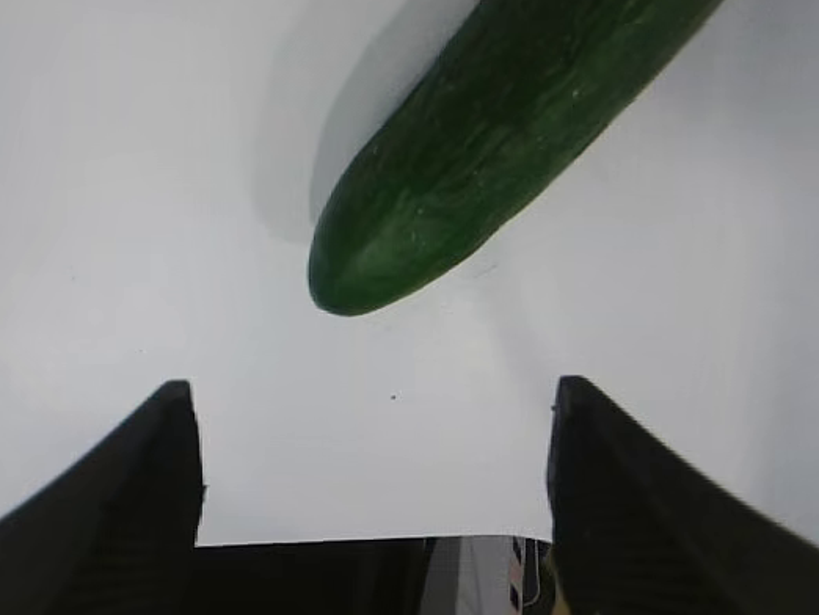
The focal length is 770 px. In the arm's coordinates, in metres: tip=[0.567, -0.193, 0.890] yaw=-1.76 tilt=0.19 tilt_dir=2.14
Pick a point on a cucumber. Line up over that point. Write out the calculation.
Cucumber: pixel (531, 98)
Where the gripper would land: (402, 239)
Offset right in the image ≈ 0.025 m
Offset up in the image ≈ 0.034 m
Image right, in the arm's axes = (cos(yaw), sin(yaw)) = (cos(-1.76), sin(-1.76)) = (-0.188, -0.982)
Image up, in the arm's axes = (-sin(yaw), cos(yaw)) = (0.982, -0.188)
Move = offset right × image right + offset up × image up = 0.025 × (-0.188, -0.982) + 0.034 × (0.982, -0.188) = (0.029, -0.031) m
Goal = tip + move = (0.567, -0.193) + (0.029, -0.031) = (0.596, -0.224) m
Length of the move = √(0.029² + (-0.031)²) = 0.042 m
Lined up before moving (within 0.02 m)? 0.042 ≥ 0.02, so no
